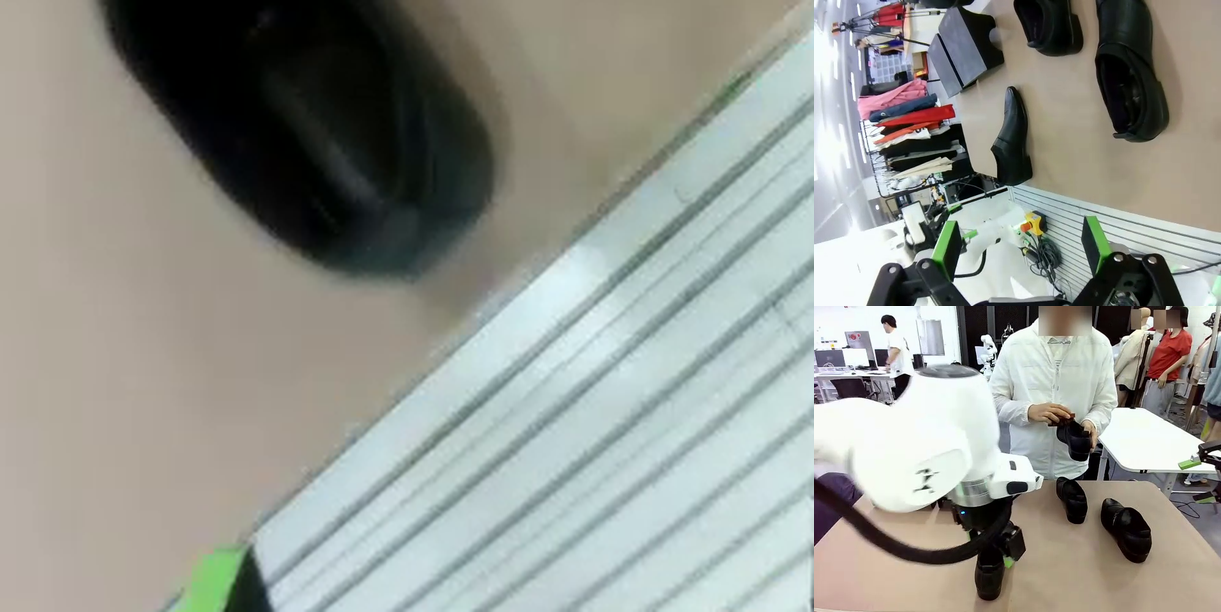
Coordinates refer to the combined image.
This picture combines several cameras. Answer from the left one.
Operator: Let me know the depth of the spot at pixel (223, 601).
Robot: Approximately 13.6 centimetres
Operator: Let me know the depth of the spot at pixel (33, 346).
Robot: Approximately 39.5 centimetres
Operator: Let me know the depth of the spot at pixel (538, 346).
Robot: Approximately 50.1 centimetres
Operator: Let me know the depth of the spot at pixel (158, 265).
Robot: Approximately 37.6 centimetres
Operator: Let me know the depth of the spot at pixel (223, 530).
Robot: Approximately 39.9 centimetres
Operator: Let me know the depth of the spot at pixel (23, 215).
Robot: Approximately 38.2 centimetres
